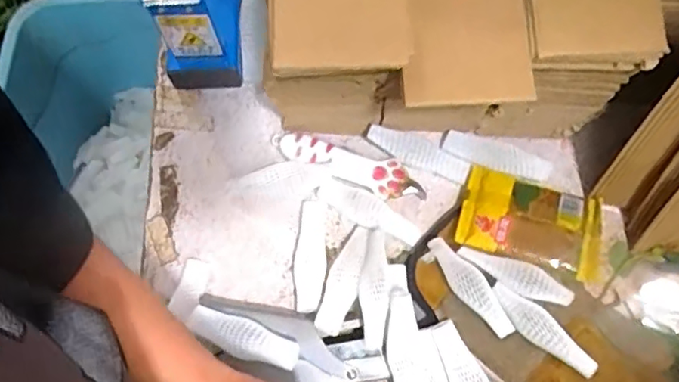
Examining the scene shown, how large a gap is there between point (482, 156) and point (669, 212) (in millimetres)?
148

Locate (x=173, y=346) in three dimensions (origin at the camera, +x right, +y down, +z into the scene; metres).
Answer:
(-0.095, 0.088, 0.341)

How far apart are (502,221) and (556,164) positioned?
85 mm

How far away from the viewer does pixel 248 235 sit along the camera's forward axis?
0.50 meters

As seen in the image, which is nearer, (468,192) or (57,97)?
(468,192)

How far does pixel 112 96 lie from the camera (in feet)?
4.97

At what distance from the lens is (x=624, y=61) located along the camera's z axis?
1.260ft

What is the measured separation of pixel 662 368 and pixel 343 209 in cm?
27.2

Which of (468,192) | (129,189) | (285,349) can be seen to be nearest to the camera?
(285,349)

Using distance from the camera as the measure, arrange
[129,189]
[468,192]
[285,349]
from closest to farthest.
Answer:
[285,349] < [468,192] < [129,189]

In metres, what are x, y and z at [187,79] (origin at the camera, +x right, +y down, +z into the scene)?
(-0.135, -0.099, 0.539)

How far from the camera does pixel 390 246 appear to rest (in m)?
0.49

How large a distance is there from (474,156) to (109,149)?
3.683 feet

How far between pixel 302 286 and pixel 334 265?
0.127ft

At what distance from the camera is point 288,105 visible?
47.9 cm

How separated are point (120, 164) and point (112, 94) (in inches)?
8.54

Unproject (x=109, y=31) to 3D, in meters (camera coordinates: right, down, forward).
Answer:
(-0.509, -0.353, 1.346)

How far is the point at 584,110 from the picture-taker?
47.1cm

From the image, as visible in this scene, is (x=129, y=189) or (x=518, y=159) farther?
(x=129, y=189)

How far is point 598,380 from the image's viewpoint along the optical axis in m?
0.44

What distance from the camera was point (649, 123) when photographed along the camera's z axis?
1.339ft

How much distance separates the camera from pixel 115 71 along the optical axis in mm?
1451

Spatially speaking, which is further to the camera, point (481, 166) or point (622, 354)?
point (481, 166)
